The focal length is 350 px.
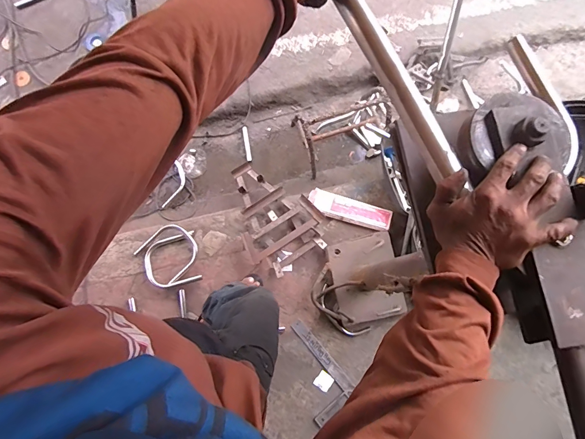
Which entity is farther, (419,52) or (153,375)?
(419,52)

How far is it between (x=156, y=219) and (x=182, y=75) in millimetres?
1371

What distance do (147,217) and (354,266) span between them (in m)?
0.928

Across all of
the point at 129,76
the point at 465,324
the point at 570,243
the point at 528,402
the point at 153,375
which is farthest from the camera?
the point at 528,402

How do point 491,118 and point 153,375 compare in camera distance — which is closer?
point 153,375

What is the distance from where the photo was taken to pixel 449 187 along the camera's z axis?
405mm

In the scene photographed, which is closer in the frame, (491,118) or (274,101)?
(491,118)

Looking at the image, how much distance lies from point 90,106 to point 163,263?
1.235 metres

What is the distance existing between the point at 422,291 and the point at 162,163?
316 mm

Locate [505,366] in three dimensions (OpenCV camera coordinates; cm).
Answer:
(84.7, 58.2, 137.5)

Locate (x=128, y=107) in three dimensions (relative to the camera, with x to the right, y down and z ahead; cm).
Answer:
(-10.7, -7.3, 22.6)

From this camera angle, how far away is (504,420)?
1345 millimetres

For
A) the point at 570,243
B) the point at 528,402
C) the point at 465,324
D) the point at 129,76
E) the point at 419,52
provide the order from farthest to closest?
1. the point at 419,52
2. the point at 528,402
3. the point at 570,243
4. the point at 465,324
5. the point at 129,76

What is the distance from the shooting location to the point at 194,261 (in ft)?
4.464

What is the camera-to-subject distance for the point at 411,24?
1.650m

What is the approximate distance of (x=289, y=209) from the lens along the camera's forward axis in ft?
4.566

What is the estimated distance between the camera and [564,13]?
1.636m

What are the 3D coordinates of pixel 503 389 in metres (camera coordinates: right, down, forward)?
(0.841, 0.676, 1.379)

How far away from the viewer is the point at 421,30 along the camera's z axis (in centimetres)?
164.9

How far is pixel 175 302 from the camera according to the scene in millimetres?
1338

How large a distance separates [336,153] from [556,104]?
1.175 m

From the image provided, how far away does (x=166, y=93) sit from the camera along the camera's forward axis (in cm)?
25.1

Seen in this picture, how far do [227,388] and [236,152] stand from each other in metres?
1.294
